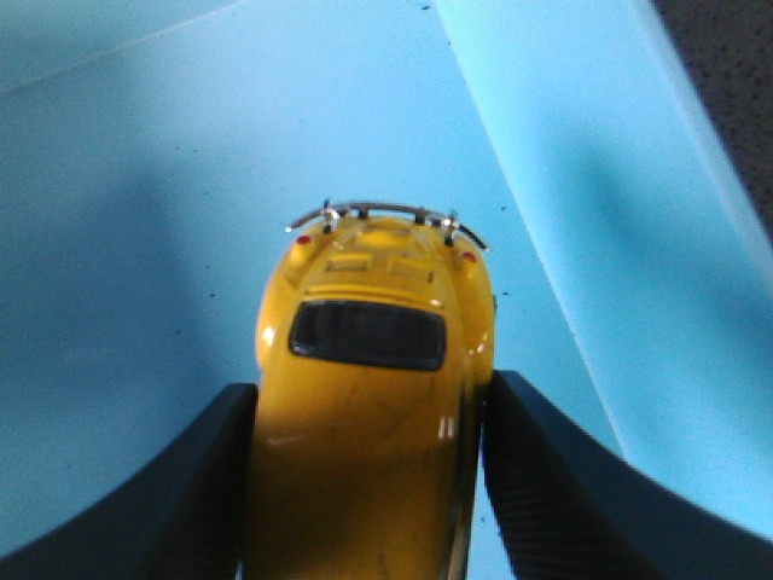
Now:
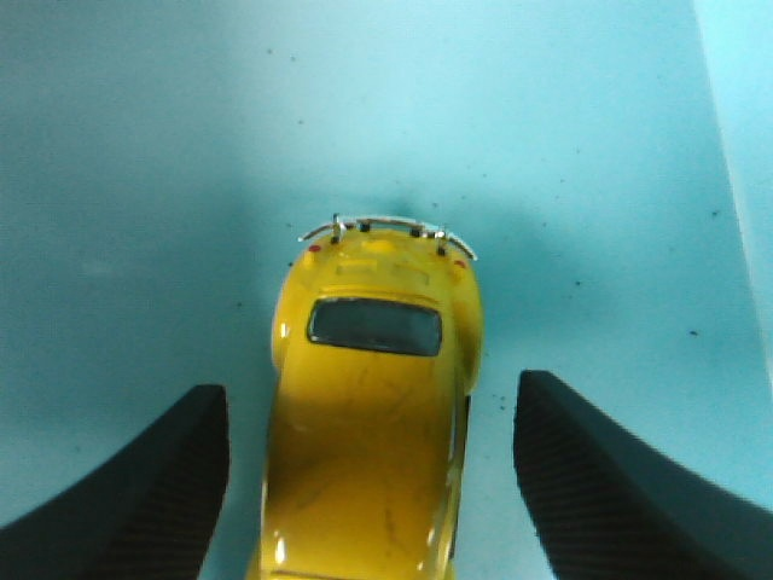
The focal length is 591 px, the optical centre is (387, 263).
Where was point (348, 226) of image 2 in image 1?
moved
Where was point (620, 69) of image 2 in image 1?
[420, 123]
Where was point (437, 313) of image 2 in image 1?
moved
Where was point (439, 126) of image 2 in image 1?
[299, 183]
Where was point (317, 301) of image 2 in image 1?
moved
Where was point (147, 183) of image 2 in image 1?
[89, 260]
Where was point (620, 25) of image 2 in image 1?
[415, 93]
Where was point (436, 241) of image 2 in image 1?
moved
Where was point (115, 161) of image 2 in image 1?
[62, 248]
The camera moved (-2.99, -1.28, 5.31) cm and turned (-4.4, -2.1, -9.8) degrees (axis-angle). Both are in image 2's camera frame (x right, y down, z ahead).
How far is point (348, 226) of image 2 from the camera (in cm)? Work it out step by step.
In image 1: it moved, so can't triangulate
Estimated depth ≈ 13.3 cm
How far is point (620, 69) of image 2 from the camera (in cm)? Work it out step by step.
In image 1: (420, 123)
Lens distortion: small
With the camera's turn undone = (420, 123) rotated by (4.4, 2.1, 9.8) degrees = (471, 84)
Disparity in x = 471 - 620 = -149 px
Pixels from centre = 471 - 387 = 84 px
Depth = (focal length × move right - pixels from centre × move ahead) / disparity = (591 × (-2.99) - 84 × 5.31) / (-149) = (-1767.09 - 446.04) / (-149) = -2213.13 / (-149) = 14.9 cm
